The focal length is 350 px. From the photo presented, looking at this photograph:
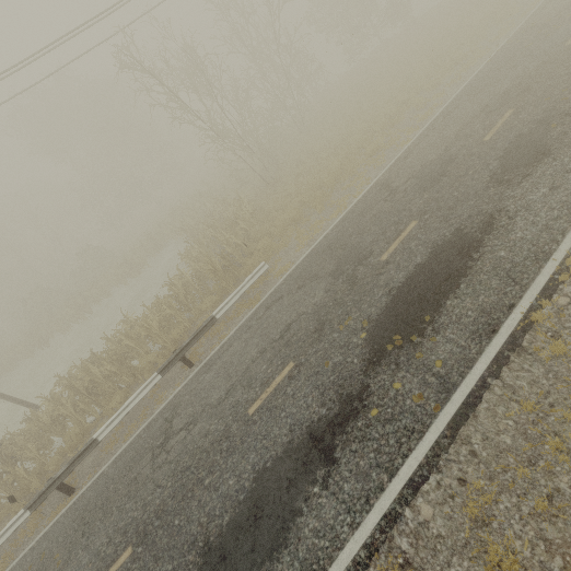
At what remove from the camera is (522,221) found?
740cm

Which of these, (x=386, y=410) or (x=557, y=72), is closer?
(x=386, y=410)

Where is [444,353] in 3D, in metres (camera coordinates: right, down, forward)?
(2.89, 1.22, 6.48)

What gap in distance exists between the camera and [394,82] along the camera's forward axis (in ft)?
66.2

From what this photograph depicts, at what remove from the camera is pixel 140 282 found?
25.9 m

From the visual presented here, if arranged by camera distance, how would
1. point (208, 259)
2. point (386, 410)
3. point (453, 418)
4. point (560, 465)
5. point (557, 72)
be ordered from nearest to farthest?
point (560, 465) → point (453, 418) → point (386, 410) → point (557, 72) → point (208, 259)

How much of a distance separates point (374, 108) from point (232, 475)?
19572mm

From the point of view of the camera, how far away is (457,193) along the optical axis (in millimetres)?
9303

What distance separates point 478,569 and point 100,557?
7852mm

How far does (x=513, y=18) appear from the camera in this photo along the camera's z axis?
1669 cm

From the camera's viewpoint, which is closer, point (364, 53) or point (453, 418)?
point (453, 418)

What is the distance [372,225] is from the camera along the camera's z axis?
35.4ft

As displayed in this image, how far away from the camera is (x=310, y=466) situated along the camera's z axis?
21.6 ft

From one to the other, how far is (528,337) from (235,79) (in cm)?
2273

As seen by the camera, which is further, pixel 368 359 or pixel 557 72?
pixel 557 72

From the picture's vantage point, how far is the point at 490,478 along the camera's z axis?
503 centimetres

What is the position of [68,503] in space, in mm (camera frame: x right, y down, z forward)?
(-6365, 6346, 10721)

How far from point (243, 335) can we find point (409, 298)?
5.39 meters

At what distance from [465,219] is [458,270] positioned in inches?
67.6

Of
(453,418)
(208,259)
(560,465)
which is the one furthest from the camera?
(208,259)

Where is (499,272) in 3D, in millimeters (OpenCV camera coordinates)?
(4216, -270, 6914)

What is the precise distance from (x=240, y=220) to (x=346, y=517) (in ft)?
42.9
